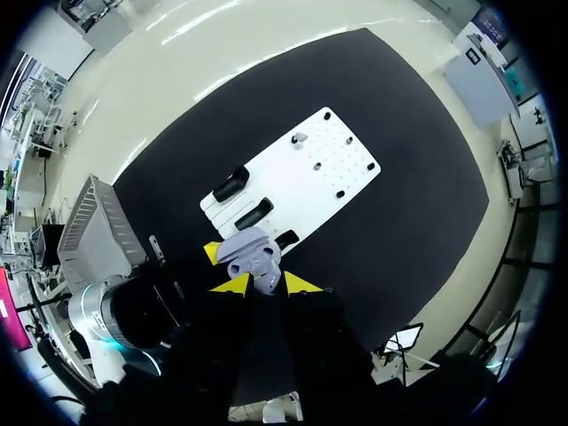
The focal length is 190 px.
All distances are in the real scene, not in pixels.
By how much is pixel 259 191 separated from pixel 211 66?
341 mm

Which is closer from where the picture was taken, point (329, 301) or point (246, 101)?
point (329, 301)

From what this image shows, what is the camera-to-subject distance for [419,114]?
0.30 metres

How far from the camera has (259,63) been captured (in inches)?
13.04

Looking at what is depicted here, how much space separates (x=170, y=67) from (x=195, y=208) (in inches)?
16.45

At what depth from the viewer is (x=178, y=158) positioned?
323 mm

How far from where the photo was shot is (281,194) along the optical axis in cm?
30.3

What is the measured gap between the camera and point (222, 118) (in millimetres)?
324

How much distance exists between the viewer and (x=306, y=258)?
0.973ft

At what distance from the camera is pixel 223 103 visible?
32.7 cm

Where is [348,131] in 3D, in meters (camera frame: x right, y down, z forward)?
(0.137, -0.139, 0.306)

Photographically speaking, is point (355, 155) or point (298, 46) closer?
point (355, 155)

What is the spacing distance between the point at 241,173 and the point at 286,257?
0.15 m

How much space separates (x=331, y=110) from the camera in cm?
31.0

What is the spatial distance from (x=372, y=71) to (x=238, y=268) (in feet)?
1.60

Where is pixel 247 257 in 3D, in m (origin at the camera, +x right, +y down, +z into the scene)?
(-0.022, 0.042, 0.153)

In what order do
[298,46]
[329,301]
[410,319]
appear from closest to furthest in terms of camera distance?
[329,301] → [410,319] → [298,46]

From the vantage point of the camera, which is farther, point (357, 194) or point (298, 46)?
point (298, 46)

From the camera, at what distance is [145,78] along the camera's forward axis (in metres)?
0.35

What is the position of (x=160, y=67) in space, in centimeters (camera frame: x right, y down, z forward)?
(-32.8, -40.4, 35.5)

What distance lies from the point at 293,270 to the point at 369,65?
49.4 centimetres

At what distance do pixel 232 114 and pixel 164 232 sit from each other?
261mm

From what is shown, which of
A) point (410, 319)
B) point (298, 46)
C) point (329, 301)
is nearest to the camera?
point (329, 301)
